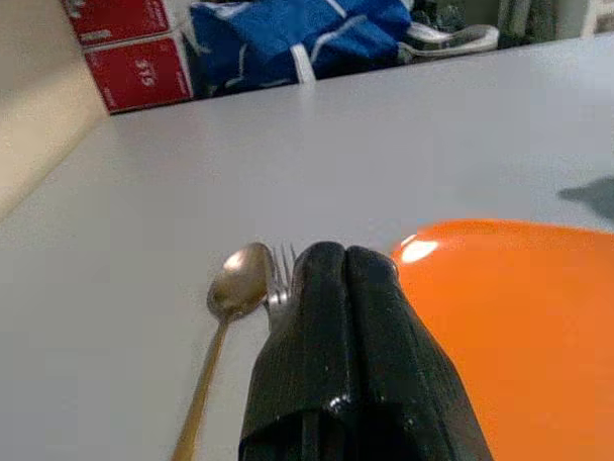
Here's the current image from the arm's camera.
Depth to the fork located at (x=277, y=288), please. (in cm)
Maybe 27.6 cm.

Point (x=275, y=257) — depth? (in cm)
Looks like 30.4 cm.

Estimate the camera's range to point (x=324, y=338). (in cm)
The depth is 6.4 cm.

